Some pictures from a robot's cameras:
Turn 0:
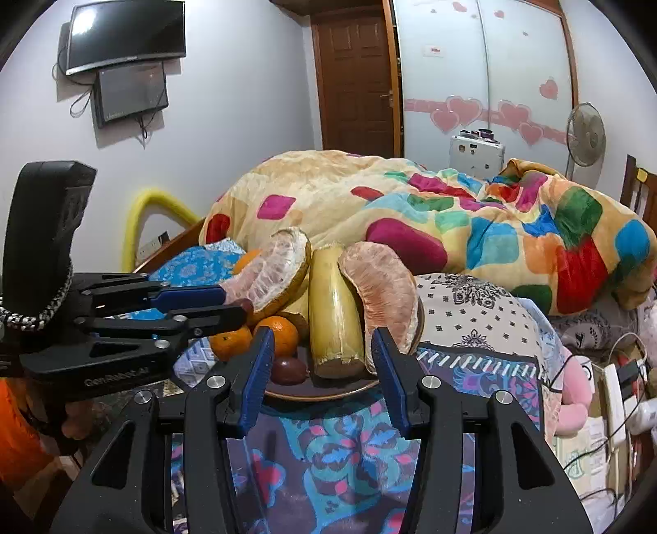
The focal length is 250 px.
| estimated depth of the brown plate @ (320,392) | 0.157m |
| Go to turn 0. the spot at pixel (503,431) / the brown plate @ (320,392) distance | 0.126m |
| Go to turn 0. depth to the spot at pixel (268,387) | 0.162m |
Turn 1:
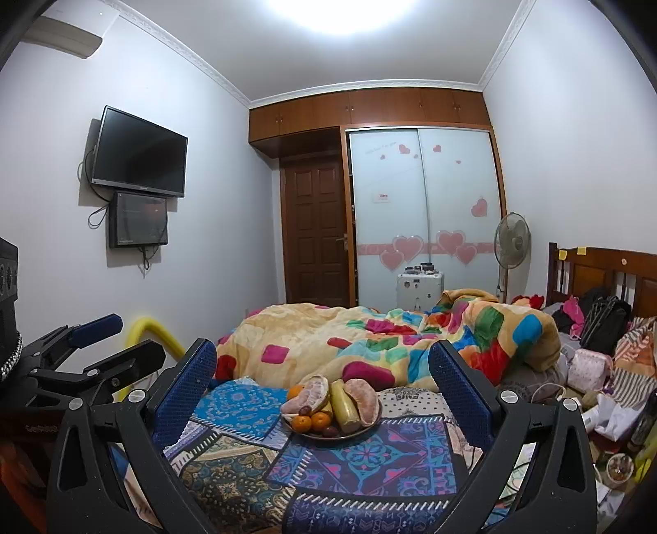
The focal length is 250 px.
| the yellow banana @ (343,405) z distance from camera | 0.406m |
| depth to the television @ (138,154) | 1.030m |
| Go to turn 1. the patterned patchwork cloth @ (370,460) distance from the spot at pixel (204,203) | 1.981m |
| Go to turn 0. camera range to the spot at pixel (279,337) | 0.183m |
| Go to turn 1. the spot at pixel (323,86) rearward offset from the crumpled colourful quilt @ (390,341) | 1.211m |
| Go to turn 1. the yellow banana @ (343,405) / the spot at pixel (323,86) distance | 2.757m |
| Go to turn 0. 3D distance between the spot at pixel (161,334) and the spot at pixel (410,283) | 0.163m |
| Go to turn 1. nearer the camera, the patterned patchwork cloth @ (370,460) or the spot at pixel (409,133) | the patterned patchwork cloth @ (370,460) |
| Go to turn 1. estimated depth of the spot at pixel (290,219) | 3.089m |
